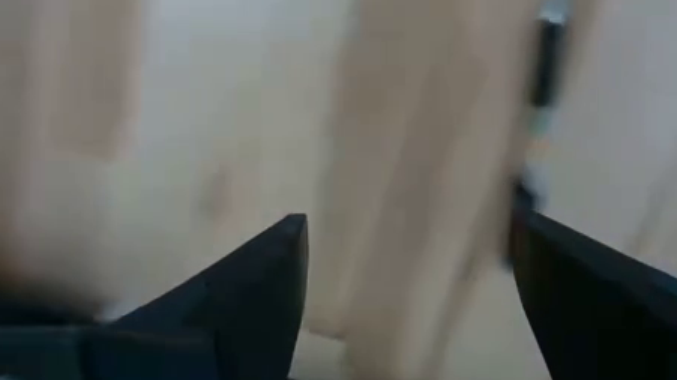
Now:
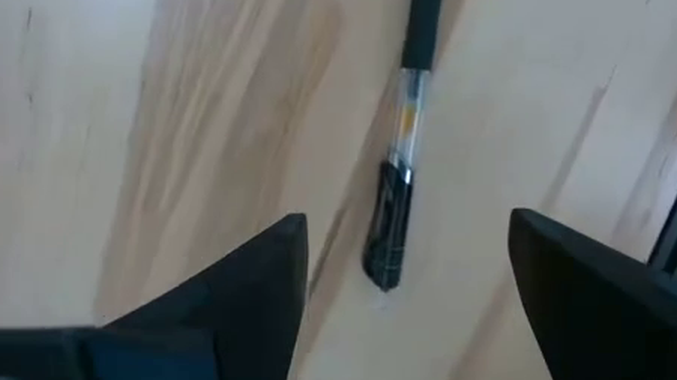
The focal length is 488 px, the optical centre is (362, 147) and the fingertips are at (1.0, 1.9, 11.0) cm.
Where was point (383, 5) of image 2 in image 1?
[513, 56]
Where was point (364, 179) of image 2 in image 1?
[501, 193]
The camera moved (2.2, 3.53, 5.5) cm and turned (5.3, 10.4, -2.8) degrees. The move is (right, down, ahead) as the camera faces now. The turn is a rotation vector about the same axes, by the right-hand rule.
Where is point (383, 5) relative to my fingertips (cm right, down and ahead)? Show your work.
Same point in image 1: (513, 56)
Lens distortion: small
Without the rotation = (513, 56) rotated by (-5.3, -10.4, 2.8) degrees = (422, 110)
Shift in y = 110 − 5 = 105 px
Pixels from centre = 110 − 147 = -37 px
Depth = (focal length × move down − pixels from centre × move ahead) / shift = (488 × 3.53 − (-37) × 5.5) / 105 = (1722.64 − (-203.5)) / 105 = 1926.14 / 105 = 18.3 cm
Right of the camera = (x − centre x) × depth / focal length = (383 − 362) × 18.3 / 488 = 0.8 cm
Down from the camera = (y − centre y) × depth / focal length = (5 − 147) × 18.3 / 488 = -5.3 cm
From the fingertips = (right, down, depth) − fingertips = (0.8, -5.3, 18.3) − (1.0, 1.9, 11.0) = (-0.2, -7.2, 7.3) cm
Between the fingers? no
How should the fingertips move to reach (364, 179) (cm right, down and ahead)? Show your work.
Same point in image 1: (501, 193)
Lens distortion: small
Without the rotation = (501, 193) rotated by (-5.3, -10.4, 2.8) degrees = (407, 241)
Shift in y = 241 − 179 = 62 px
Pixels from centre = 241 − 147 = 94 px
Depth = (focal length × move down − pixels from centre × move ahead) / shift = (488 × 3.53 − 94 × 5.5) / 62 = (1722.64 − 517) / 62 = 1205.64 / 62 = 19.4 cm
Right of the camera = (x − centre x) × depth / focal length = (364 − 362) × 19.4 / 488 = 0.1 cm
Down from the camera = (y − centre y) × depth / focal length = (179 − 147) × 19.4 / 488 = 1.3 cm
From the fingertips = (right, down, depth) − fingertips = (0.1, 1.3, 19.4) − (1.0, 1.9, 11.0) = (-0.9, -0.6, 8.4) cm
Between the fingers? no
